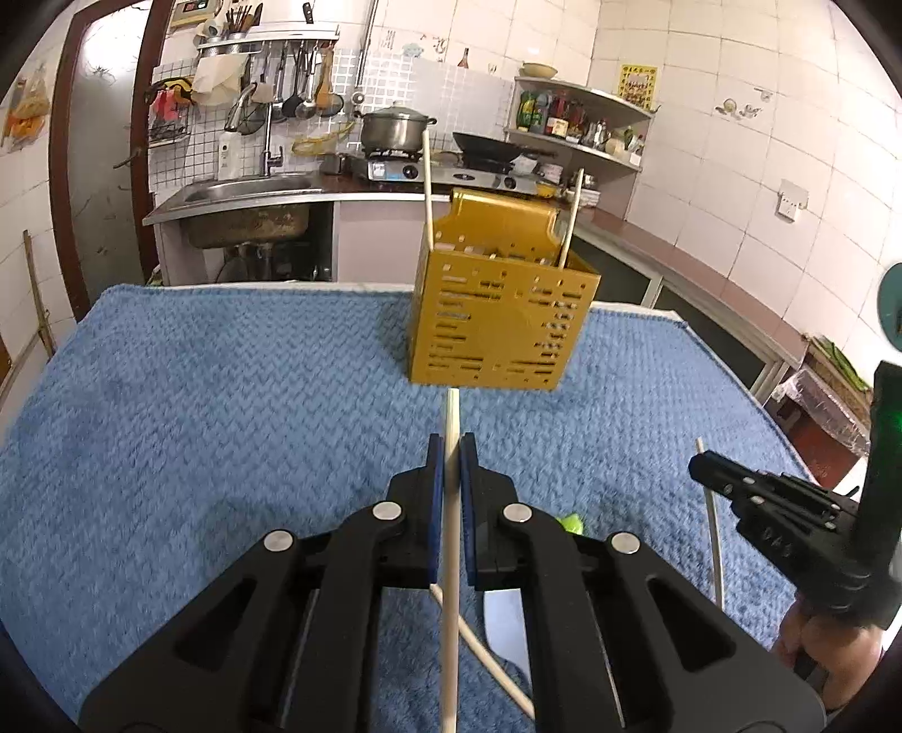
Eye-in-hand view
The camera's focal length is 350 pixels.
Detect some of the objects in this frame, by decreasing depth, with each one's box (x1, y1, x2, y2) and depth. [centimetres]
yellow bowl: [520, 62, 558, 79], 128.6 cm
black frying pan: [453, 132, 524, 163], 123.1 cm
silver cooking pot: [361, 102, 437, 155], 101.9 cm
hanging ladle: [295, 44, 319, 120], 101.5 cm
metal sink: [184, 174, 323, 204], 101.0 cm
gas stove: [352, 157, 538, 196], 99.8 cm
hanging ladle: [282, 45, 306, 118], 98.0 cm
yellow utensil holder: [409, 189, 600, 390], 28.4 cm
white plastic spatula: [483, 589, 531, 686], 15.8 cm

